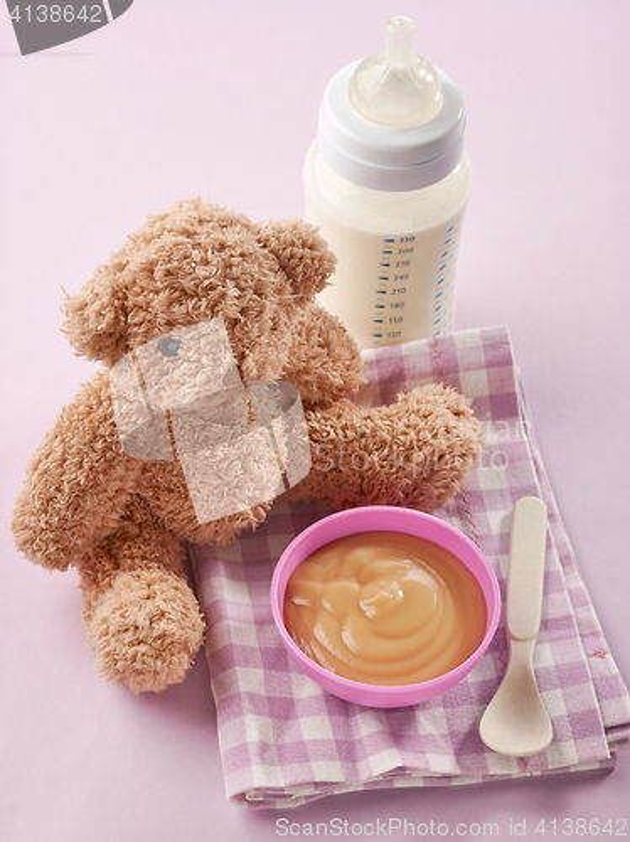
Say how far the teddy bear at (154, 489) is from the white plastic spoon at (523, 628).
19 cm
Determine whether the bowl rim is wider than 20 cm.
nope
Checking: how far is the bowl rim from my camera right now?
61 cm
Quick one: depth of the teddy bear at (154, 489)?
66 cm
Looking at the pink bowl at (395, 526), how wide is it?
10 cm
